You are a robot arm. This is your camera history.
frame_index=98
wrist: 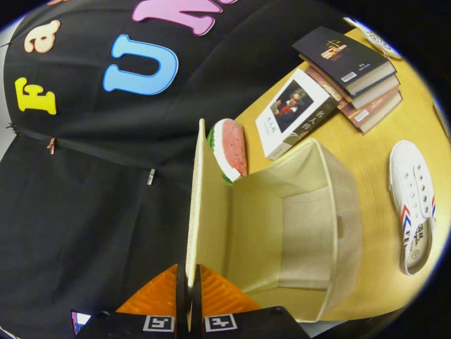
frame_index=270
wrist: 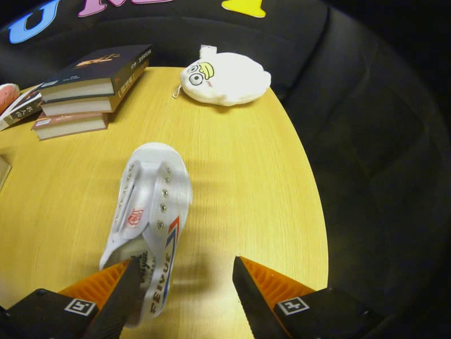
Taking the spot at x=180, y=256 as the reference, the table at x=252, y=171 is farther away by 0.109 m.
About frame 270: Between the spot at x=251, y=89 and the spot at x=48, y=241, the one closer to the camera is the spot at x=48, y=241.
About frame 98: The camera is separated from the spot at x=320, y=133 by 0.424 m.
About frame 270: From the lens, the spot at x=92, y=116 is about 0.264 m away.
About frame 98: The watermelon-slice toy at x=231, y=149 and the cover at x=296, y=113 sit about 0.251 m from each other.
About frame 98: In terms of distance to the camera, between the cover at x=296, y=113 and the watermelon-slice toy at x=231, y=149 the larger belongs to the watermelon-slice toy.
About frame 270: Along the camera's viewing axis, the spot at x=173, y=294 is 0.160 m out.
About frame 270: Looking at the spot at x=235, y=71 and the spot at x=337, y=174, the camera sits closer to the spot at x=235, y=71.
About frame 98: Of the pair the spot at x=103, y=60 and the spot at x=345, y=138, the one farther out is the spot at x=103, y=60.
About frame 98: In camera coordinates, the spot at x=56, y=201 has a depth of 0.649 m.
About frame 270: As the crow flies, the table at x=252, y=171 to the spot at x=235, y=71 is 0.242 m.
